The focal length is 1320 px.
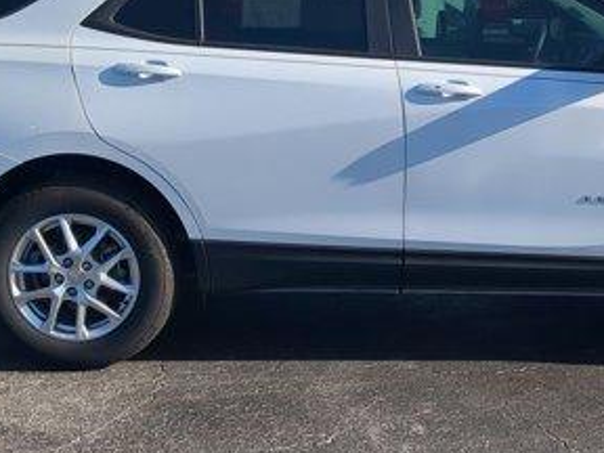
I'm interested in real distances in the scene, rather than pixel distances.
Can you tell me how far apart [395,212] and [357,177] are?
21cm

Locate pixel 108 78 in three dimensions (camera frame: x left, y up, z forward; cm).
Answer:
(77, 59, 534)

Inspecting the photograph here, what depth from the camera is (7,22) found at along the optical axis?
5481 mm

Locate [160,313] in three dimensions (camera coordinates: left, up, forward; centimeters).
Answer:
(57, -35, 547)

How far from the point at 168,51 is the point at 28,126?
2.07 ft

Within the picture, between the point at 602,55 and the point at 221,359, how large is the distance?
2044 mm

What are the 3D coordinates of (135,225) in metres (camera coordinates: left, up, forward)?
(0.67, 0.01, 5.40)

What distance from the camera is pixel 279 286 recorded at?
5.46 metres

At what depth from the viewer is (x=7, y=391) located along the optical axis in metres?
5.37

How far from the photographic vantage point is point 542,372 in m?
5.42

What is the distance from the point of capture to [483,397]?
514 cm

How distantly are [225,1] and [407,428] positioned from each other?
74.9 inches

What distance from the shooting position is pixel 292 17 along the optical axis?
5.40m

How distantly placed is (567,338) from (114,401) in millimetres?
2029

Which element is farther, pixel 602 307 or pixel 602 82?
pixel 602 307

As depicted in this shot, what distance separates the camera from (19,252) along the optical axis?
5476 mm

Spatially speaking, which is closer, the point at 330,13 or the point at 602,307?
the point at 330,13

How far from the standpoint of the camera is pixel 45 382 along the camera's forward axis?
547cm

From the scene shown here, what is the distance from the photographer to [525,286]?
17.5ft

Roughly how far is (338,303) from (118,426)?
6.06 feet
